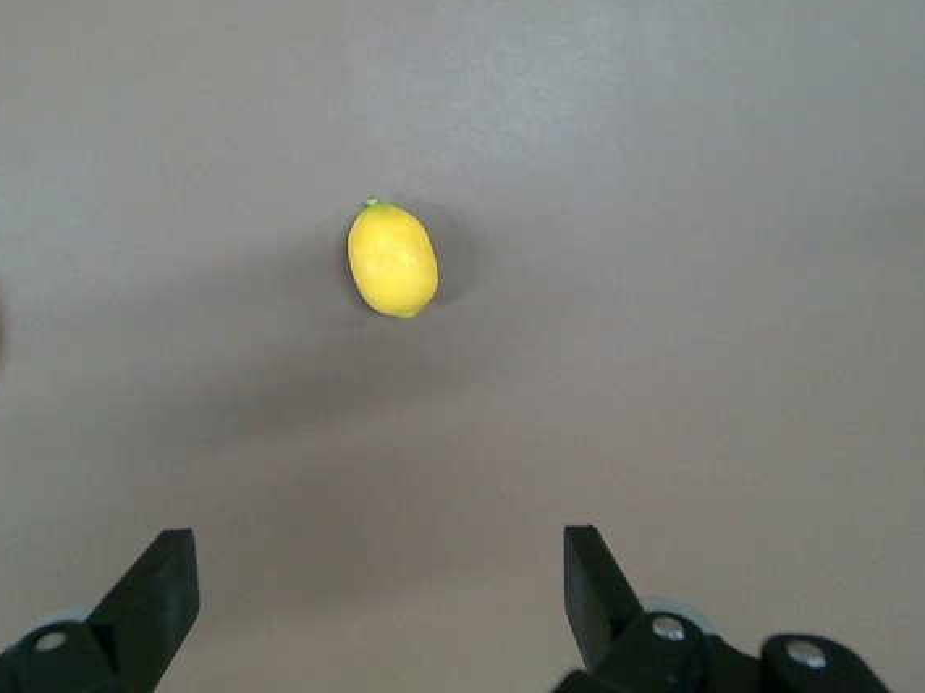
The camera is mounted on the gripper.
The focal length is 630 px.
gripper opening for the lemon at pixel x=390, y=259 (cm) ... 7.1
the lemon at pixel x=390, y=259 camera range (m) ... 0.441
